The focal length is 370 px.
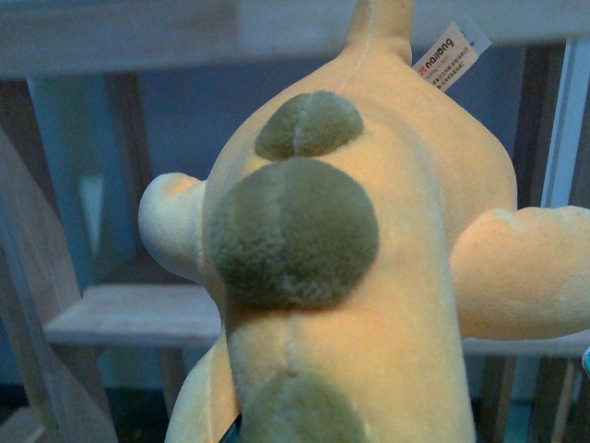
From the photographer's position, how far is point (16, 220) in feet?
1.28

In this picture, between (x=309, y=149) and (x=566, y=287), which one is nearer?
(x=309, y=149)

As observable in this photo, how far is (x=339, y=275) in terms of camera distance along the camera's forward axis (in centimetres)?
6.1

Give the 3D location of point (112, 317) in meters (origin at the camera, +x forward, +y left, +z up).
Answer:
(0.439, 0.221, -0.111)

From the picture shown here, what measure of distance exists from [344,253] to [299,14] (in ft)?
0.83

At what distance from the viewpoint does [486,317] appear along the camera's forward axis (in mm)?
114

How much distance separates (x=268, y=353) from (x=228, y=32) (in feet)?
0.89

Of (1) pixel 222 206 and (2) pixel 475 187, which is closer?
(1) pixel 222 206

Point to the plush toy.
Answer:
[387,276]

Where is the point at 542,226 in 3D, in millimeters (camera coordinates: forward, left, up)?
(114, -78, 0)

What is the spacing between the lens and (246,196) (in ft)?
0.20

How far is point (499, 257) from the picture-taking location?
0.362 feet

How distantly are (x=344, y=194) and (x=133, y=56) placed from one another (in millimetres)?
291

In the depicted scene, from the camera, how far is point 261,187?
0.06m

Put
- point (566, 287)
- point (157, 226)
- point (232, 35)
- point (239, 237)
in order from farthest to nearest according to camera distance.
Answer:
point (232, 35)
point (157, 226)
point (566, 287)
point (239, 237)

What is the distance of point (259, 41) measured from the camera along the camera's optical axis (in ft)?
0.88

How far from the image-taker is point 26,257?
406 millimetres
